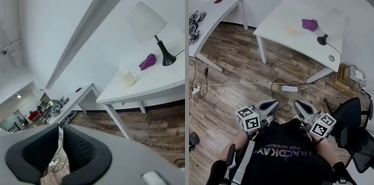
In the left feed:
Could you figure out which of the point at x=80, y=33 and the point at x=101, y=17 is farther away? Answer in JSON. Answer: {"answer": "point at x=80, y=33"}
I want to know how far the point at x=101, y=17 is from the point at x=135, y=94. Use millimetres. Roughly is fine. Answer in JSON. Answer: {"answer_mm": 844}
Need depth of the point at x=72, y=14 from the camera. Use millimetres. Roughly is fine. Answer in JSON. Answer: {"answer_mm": 696}
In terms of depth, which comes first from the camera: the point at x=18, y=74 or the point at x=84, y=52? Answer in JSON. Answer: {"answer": "point at x=84, y=52"}
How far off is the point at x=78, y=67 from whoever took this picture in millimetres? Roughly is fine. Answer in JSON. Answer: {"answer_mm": 1464}
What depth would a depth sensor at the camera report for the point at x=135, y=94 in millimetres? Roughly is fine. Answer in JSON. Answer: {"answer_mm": 501}
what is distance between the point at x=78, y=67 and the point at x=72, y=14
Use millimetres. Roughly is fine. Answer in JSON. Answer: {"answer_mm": 877}
